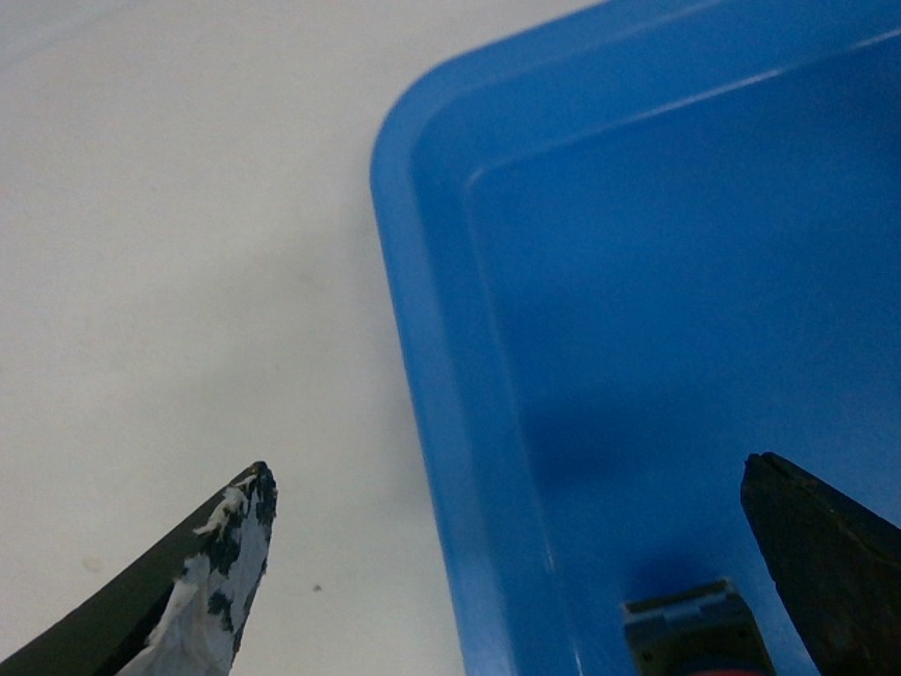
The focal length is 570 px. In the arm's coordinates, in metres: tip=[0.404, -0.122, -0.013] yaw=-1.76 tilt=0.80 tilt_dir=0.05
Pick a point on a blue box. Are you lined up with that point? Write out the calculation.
Blue box: at (637, 197)
Going straight down, the gripper lands at: (555, 483)
Gap right in the image ≈ 0.033 m
Gap up in the image ≈ 0.089 m
Image right, in the arm's axes = (cos(yaw), sin(yaw)) = (cos(-1.76), sin(-1.76)) = (-0.188, -0.982)
Image up, in the arm's axes = (-sin(yaw), cos(yaw)) = (0.982, -0.188)
Move = gap right * image right + gap up * image up = 0.033 * (-0.188, -0.982) + 0.089 * (0.982, -0.188) = (0.081, -0.049) m
Target = tip + move = (0.404, -0.122) + (0.081, -0.049) = (0.485, -0.171) m
Length of the move = sqrt(0.081^2 + (-0.049)^2) = 0.095 m
Lined up (within 0.02 m)? 0.095 >= 0.02, so no
